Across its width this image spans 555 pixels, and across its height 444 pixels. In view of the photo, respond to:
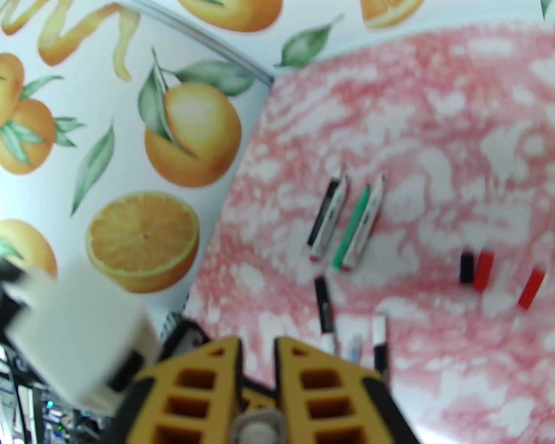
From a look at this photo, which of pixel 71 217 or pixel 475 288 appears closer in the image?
pixel 475 288

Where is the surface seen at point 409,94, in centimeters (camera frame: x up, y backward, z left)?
(16.8, -35.9, -22.0)

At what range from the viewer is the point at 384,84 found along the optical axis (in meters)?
0.41

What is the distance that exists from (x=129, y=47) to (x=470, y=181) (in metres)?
0.76

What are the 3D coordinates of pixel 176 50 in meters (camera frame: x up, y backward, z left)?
(0.417, -0.656, 0.222)

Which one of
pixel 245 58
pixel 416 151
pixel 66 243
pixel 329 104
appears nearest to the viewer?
pixel 416 151

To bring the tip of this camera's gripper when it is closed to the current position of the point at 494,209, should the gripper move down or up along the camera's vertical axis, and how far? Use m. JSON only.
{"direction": "up", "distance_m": 0.048}

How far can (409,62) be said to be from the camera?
1.222ft

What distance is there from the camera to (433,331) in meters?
0.23

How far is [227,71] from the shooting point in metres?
0.74

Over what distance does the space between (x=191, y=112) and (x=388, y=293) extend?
62.7 centimetres

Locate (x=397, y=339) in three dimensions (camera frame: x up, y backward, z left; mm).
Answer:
(-141, -262, -148)

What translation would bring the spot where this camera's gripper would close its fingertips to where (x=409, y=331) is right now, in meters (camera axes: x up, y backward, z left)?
(-0.082, -0.166, -0.155)

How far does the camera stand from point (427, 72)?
339mm

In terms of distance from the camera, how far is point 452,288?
23.5 cm

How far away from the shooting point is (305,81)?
60.4 cm

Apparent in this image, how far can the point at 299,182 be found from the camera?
1.627 feet

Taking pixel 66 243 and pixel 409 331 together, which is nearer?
pixel 409 331

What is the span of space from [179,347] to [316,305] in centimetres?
26.9

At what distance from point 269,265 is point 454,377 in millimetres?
345

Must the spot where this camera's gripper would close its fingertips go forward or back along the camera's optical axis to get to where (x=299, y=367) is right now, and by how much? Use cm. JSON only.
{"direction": "back", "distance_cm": 2.2}

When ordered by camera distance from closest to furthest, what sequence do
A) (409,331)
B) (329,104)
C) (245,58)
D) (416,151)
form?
(409,331)
(416,151)
(329,104)
(245,58)

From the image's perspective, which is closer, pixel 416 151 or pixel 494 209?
pixel 494 209

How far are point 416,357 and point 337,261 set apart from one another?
16.3 centimetres

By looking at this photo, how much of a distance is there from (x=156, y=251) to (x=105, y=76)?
46.6 cm

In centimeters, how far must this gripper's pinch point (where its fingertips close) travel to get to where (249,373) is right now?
39.3

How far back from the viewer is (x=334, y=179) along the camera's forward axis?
415 mm
